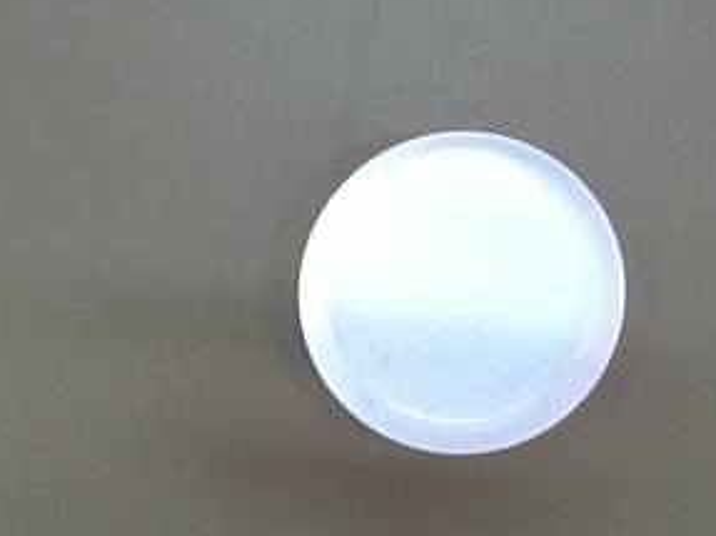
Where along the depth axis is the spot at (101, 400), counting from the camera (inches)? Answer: 22.6 inches.
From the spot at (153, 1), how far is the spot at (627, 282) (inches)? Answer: 12.3 inches.
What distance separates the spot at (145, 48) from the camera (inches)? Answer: 21.5 inches.
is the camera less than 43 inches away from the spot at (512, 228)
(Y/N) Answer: Y.
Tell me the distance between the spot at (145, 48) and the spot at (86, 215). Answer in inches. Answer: 4.0 inches.
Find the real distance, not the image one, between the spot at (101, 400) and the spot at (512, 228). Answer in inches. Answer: 10.3 inches.
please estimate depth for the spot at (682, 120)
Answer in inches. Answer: 21.3 inches.
